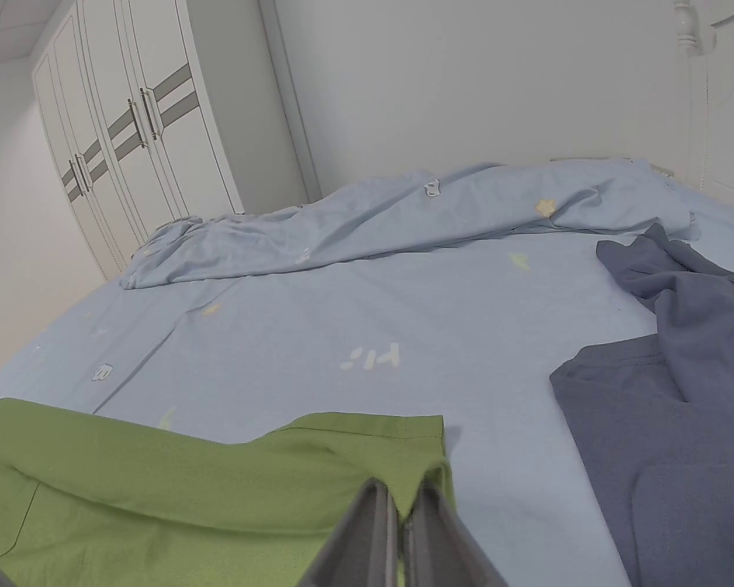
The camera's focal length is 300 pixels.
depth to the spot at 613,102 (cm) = 92.0
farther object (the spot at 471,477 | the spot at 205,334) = spot at 205,334
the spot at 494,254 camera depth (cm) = 37.9
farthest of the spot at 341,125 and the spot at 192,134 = spot at 341,125
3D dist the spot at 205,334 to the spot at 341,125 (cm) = 133.2
